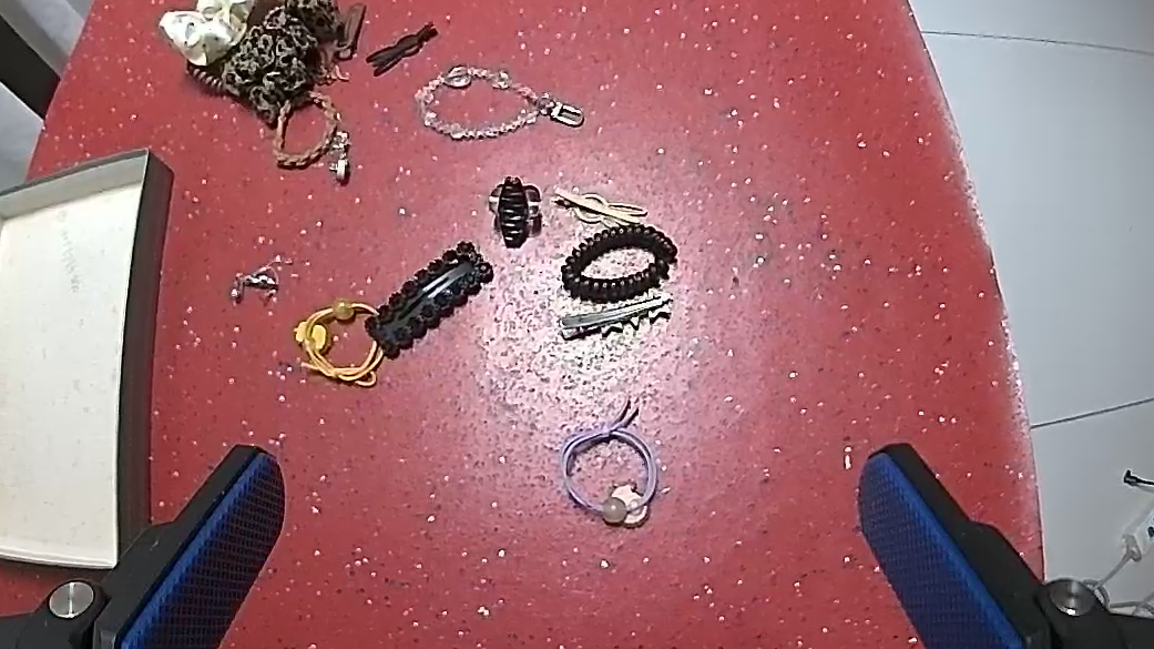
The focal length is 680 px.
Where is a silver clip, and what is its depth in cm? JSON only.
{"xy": [615, 321], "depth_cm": 38.4}
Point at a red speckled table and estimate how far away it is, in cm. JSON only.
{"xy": [809, 57], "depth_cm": 45.0}
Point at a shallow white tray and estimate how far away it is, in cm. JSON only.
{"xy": [43, 356], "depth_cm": 40.3}
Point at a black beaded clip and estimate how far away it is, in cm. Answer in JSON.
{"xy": [433, 294], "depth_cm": 39.5}
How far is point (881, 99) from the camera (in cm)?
43.4
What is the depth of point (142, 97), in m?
0.493
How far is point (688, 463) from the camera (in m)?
0.356
